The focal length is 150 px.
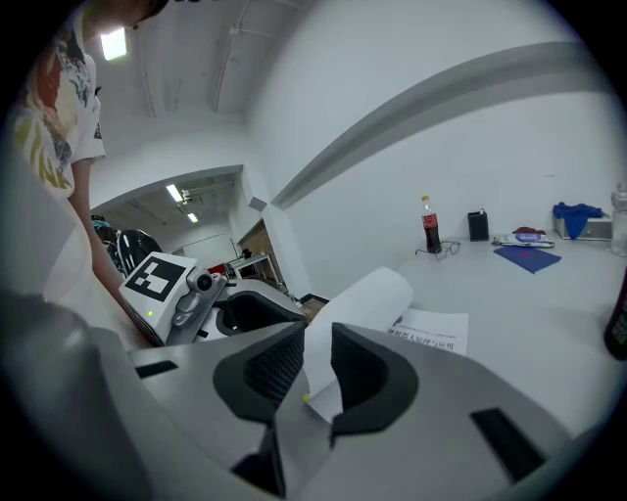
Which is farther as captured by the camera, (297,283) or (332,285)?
(297,283)

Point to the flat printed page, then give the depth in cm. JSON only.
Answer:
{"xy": [431, 329], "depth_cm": 21.5}

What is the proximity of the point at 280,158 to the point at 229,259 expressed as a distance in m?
5.498

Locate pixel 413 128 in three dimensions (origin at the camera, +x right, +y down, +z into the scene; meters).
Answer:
(0.514, -0.638, 0.556)

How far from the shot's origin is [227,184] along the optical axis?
3.443 m

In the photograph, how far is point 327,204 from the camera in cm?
127.9

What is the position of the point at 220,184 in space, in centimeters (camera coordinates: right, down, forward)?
(-247.9, -175.3, 333.6)

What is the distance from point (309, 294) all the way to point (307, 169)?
164.1 centimetres

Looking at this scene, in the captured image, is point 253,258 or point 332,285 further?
point 253,258

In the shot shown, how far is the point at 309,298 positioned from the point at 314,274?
1.604ft

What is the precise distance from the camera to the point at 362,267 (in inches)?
47.31

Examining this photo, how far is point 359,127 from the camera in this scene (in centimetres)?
69.8

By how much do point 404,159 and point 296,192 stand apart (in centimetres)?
117.5

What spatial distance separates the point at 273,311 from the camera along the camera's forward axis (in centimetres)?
16.3

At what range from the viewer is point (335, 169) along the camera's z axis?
1.076 metres

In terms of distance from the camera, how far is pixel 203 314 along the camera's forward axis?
0.436ft

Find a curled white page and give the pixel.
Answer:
[361,301]

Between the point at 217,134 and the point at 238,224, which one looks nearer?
the point at 217,134

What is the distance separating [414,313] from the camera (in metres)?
0.272
